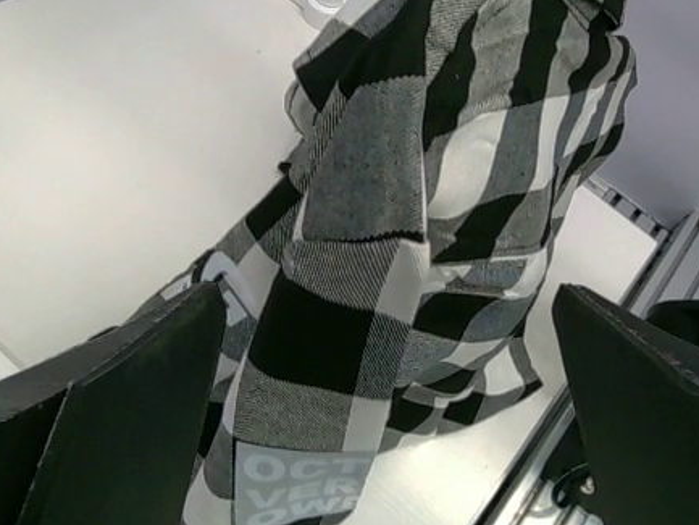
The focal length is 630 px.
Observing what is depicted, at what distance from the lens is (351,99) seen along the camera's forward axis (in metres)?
0.166

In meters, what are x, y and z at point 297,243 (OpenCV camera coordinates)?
(-0.014, -0.006, 0.182)

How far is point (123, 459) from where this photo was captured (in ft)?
0.333

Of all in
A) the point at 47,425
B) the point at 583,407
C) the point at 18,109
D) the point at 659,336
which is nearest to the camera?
the point at 47,425

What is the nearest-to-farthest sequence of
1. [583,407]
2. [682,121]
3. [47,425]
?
1. [47,425]
2. [583,407]
3. [682,121]

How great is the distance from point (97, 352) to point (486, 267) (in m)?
0.205

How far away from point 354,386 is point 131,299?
1.290 ft

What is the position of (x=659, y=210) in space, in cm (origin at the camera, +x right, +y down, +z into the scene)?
(39.5, -6.5, 76.9)

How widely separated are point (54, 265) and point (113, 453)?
49.5 cm

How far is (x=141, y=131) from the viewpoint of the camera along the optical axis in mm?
636

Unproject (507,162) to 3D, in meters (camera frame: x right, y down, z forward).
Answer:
(0.060, -0.038, 0.232)

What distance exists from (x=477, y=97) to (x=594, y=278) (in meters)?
0.516

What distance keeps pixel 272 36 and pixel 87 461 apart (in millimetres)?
727

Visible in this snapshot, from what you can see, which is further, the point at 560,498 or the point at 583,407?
the point at 560,498

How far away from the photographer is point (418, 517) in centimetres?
49.4

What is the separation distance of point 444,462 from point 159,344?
448mm

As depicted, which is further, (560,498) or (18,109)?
(18,109)

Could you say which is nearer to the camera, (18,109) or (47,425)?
(47,425)

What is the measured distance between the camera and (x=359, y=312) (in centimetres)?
18.0

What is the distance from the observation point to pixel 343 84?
0.172 m

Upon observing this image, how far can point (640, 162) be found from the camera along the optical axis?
0.749 metres

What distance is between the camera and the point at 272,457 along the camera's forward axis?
0.216 m

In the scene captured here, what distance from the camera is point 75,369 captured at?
0.097 metres
